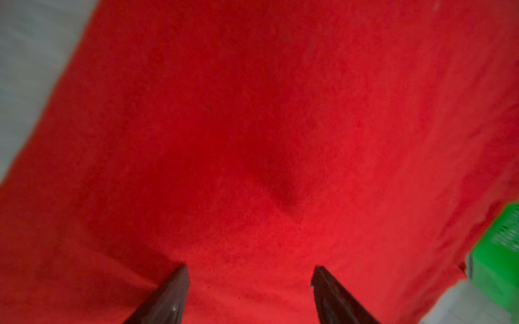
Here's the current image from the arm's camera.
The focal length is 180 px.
### For alignment with the red cloth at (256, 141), how much vertical motion in the tool frame does the gripper need?
59 mm up.

### Is the red cloth beyond where the jaws end up after a 39 mm advance along their pointing direction? Write 1 for yes and 0 for no.
0

### State the lateral offset of the red cloth with respect to the gripper tips.
3 mm right.

